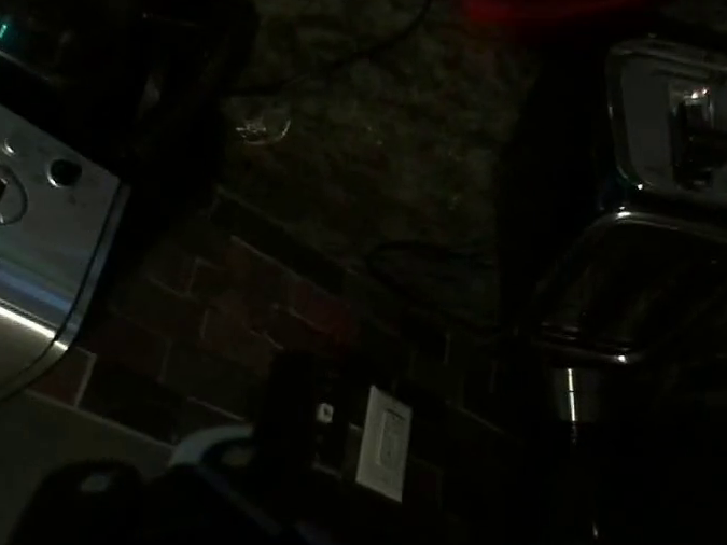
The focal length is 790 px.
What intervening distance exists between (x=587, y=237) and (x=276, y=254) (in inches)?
16.59

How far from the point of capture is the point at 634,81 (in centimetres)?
58.5

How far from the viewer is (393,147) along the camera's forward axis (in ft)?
2.608

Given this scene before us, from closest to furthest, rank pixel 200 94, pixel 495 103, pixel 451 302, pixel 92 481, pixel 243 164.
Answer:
1. pixel 92 481
2. pixel 200 94
3. pixel 495 103
4. pixel 243 164
5. pixel 451 302

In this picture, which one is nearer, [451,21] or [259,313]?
[451,21]

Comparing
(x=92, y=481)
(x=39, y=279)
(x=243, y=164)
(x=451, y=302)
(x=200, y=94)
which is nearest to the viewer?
(x=92, y=481)

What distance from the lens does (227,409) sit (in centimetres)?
79.2

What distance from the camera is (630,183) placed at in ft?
1.806

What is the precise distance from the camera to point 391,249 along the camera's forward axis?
93.9 centimetres

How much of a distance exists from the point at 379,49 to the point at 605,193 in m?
0.251

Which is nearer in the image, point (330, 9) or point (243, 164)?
point (330, 9)

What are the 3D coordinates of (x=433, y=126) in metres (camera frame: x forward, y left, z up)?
(0.765, -0.068, 0.140)

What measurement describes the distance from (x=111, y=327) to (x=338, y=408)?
276mm

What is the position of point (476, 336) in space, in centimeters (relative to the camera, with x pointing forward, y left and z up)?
(107.6, -15.5, -8.8)

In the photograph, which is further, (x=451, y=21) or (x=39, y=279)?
(x=451, y=21)

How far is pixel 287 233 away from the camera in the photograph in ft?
3.037

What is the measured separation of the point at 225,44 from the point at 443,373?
0.549m

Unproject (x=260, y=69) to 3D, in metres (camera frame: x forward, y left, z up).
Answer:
(0.734, 0.095, 0.187)

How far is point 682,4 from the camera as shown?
0.618 meters

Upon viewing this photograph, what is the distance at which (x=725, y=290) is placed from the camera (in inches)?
23.55

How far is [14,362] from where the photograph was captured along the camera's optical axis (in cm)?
46.8

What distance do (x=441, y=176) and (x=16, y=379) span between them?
47.6 centimetres

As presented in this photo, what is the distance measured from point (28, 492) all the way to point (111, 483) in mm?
608
